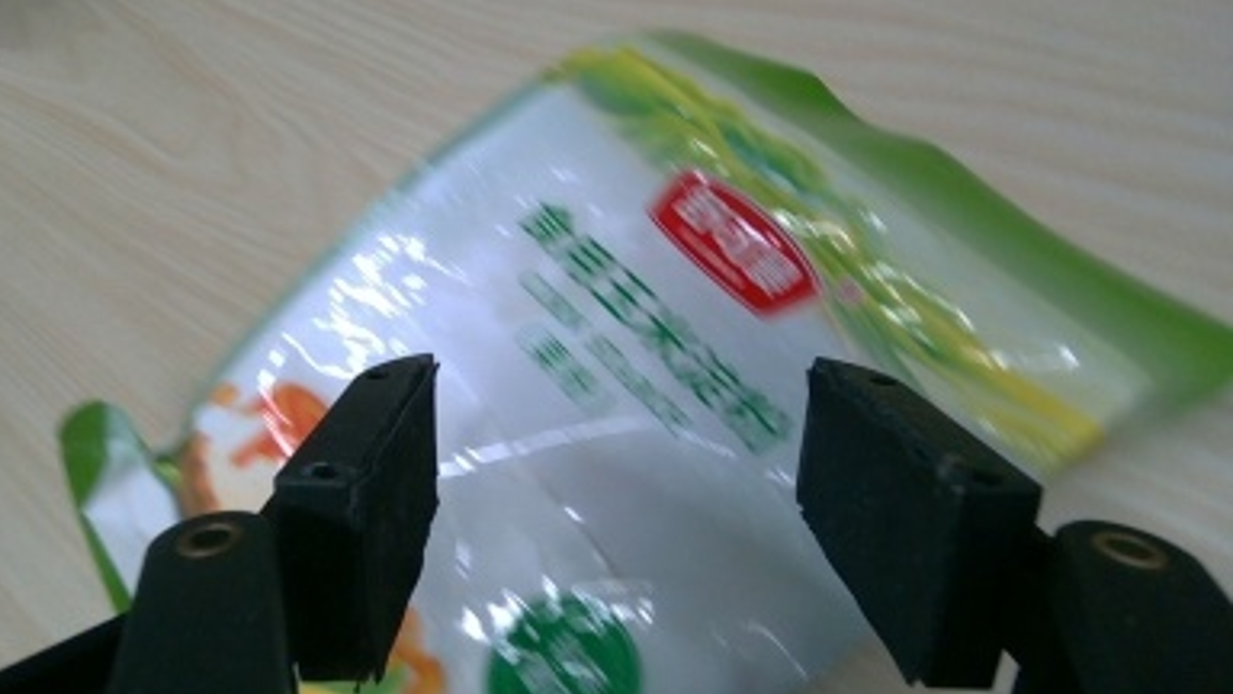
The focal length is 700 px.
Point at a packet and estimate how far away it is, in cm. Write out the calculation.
Position in the image: (672, 232)
Endpoints: (447, 150), (818, 670)
Size in the image = sqrt((818 - 447)**2 + (670 - 150)**2) = 639 px
Real size ~ 13.2 cm
Distance = focal length * real size / size in the image = 700 * 13.2 / 639 = 14.5 cm
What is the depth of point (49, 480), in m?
0.195
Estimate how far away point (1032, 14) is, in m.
0.183
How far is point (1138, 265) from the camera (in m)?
0.153
